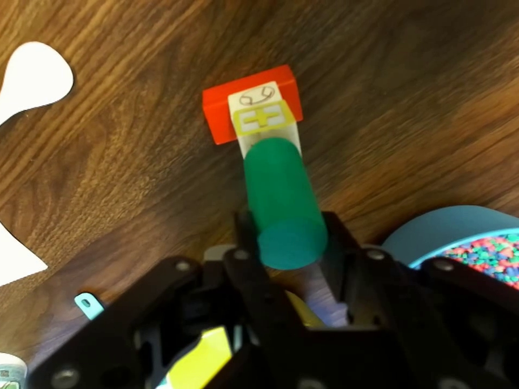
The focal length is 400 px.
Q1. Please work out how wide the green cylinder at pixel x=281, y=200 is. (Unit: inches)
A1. Around 1.1 in across.

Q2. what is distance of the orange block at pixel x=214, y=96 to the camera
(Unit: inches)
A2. Estimated at 10.1 in.

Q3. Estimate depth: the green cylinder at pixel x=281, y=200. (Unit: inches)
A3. That's 6.2 in.

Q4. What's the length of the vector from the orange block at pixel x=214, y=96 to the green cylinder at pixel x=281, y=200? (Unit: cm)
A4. Around 12.2 cm, point to point.

